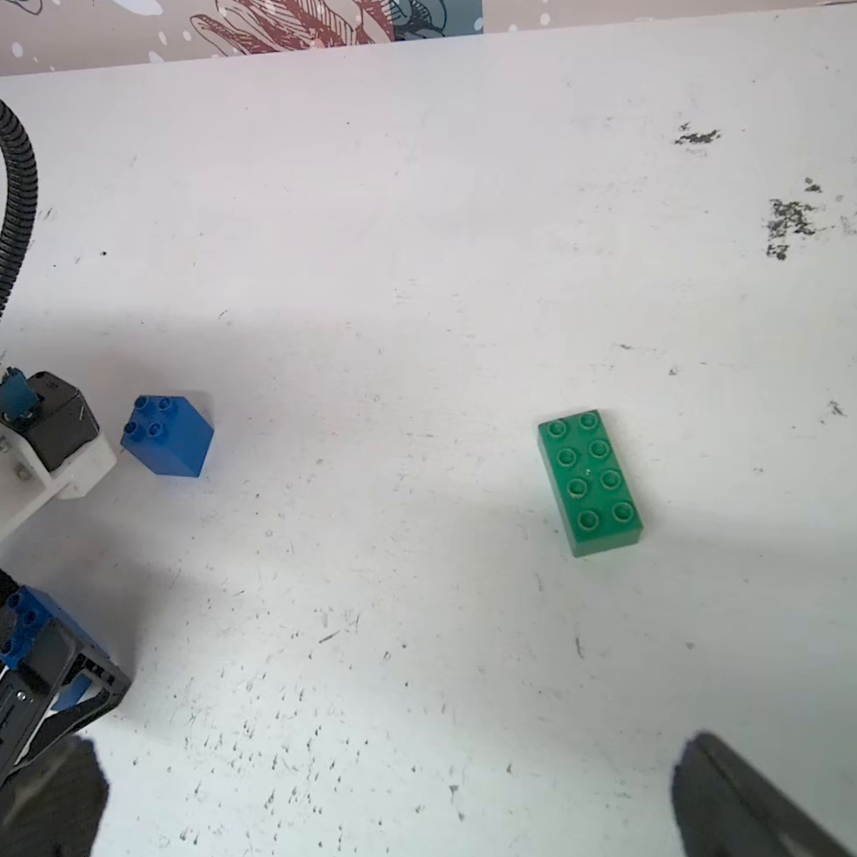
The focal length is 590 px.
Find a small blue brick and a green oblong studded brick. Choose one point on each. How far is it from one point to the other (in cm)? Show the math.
Small blue brick: pixel (169, 435), depth ≈ 33.5 cm
Green oblong studded brick: pixel (580, 456), depth ≈ 29.5 cm
Gap across the image ≈ 22.2 cm
Depth gap = 33.5 - 29.5 = 4.0 cm
Distance = sqrt(gap across the image^2 + depth gap^2) = sqrt(22.2^2 + 4.0^2) = 22.6 cm
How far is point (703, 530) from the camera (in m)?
0.28
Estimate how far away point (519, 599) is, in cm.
28.7
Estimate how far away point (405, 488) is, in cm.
32.8
